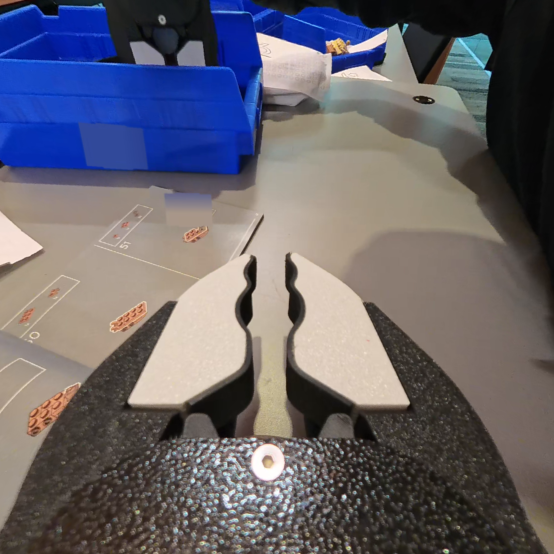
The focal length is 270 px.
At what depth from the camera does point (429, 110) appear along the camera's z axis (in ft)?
1.411

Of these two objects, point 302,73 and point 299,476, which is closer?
point 299,476

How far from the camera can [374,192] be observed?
29.5 cm

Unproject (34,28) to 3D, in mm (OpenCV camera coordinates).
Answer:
(-306, -314, 335)

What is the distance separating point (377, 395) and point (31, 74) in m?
0.341

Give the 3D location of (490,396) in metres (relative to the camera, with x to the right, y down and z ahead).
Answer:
(0.133, 0.074, 0.169)

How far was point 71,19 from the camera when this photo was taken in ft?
1.130

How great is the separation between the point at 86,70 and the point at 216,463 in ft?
0.991

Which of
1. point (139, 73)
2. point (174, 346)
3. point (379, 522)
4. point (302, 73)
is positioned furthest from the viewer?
point (302, 73)

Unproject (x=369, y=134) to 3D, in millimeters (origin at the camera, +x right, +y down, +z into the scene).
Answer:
(129, -199, 376)

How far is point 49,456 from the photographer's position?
0.170 feet

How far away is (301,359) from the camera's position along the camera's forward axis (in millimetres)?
73

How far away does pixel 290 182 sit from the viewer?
301mm

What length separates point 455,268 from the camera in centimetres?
23.2

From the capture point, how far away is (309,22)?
0.803 m

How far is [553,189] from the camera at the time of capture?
23.6 cm

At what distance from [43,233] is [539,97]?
1.520ft

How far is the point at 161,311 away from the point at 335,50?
82.0 centimetres

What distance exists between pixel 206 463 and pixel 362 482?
28mm

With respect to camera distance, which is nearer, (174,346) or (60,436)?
(60,436)

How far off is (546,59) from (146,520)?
15.01 inches

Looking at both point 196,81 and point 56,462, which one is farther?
point 196,81

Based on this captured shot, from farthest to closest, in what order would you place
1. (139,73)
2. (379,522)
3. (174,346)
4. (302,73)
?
(302,73) > (139,73) > (174,346) > (379,522)
